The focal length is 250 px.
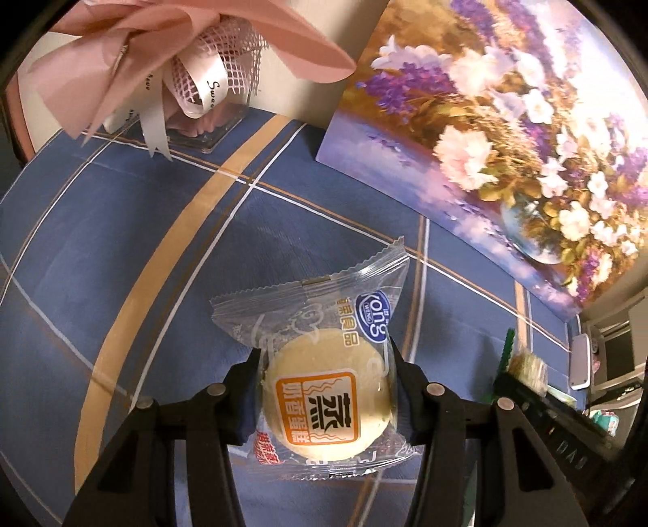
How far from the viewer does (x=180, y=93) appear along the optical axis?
12.4 cm

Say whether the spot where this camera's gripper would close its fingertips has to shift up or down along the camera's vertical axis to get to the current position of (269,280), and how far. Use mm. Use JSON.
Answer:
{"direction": "up", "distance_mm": 33}

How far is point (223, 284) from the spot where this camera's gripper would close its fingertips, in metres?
0.101

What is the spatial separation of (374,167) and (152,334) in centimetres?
27.7

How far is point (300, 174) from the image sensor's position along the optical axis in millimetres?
260

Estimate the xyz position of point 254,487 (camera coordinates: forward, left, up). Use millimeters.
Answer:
(128, 50, -152)

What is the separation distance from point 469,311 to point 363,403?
23.3 cm

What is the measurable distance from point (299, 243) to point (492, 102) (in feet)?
0.828

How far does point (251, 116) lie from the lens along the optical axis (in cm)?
28.7

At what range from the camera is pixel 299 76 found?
117mm

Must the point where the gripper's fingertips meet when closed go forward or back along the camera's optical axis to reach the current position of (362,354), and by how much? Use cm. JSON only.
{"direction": "back", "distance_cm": 4.5}

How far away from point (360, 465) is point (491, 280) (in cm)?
30.4

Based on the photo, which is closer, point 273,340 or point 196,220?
point 273,340

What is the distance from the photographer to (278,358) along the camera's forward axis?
0.090m

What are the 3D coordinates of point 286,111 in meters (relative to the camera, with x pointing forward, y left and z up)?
(0.299, 0.053, 0.241)

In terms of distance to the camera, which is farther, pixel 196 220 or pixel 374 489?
pixel 196 220

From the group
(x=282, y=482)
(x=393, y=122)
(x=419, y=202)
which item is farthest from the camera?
(x=419, y=202)

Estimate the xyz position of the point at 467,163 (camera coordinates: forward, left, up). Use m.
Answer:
(0.223, -0.161, 0.128)

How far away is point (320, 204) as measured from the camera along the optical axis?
0.817ft

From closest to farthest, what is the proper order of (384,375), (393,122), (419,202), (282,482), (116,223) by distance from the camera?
1. (384,375)
2. (282,482)
3. (116,223)
4. (393,122)
5. (419,202)

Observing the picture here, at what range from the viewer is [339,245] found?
23.5 cm

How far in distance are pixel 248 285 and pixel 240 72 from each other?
0.583 ft

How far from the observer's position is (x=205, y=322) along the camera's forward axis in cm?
17.0

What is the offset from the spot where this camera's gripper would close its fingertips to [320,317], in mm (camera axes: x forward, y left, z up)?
(-31, 1, 19)

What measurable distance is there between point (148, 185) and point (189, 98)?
0.392 feet

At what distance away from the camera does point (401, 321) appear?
22.0 centimetres

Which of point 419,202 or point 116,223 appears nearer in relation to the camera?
point 116,223
